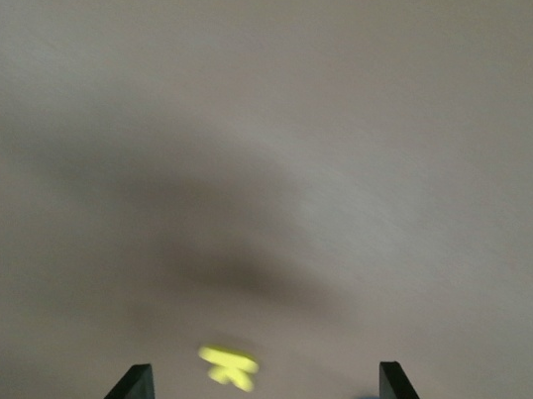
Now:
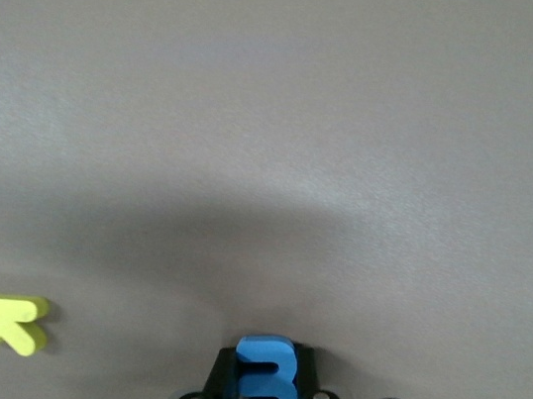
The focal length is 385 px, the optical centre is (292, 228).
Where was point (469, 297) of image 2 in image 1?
out of view
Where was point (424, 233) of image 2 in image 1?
[500, 366]
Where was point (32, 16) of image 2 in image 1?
[302, 203]
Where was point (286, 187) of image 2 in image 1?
[429, 328]
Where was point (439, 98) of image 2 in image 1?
[527, 291]
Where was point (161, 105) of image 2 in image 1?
[367, 269]
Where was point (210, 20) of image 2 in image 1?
[406, 223]
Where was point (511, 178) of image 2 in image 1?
out of view
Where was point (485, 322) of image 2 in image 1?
out of view
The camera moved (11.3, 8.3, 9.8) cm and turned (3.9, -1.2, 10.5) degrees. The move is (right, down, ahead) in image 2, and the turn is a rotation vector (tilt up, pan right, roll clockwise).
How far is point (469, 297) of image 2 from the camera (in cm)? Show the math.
Match in image 1: out of view, so can't triangulate
Estimated depth ≈ 15.8 cm
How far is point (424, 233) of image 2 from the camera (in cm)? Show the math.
Match in image 1: (500, 366)
Lens distortion: small
With the camera's turn undone = (500, 366) rotated by (-3.9, 1.2, -10.5) degrees = (541, 355)
Disparity in y = 355 - 233 = 122 px
Pixels from centre = 355 - 228 = 127 px
Depth = (focal length · move down - pixels from centre · move ahead) / disparity = (385 · 8.3 - 127 · 9.8) / 122 = (3195.5 - 1244.6) / 122 = 1950.9 / 122 = 16.0 cm
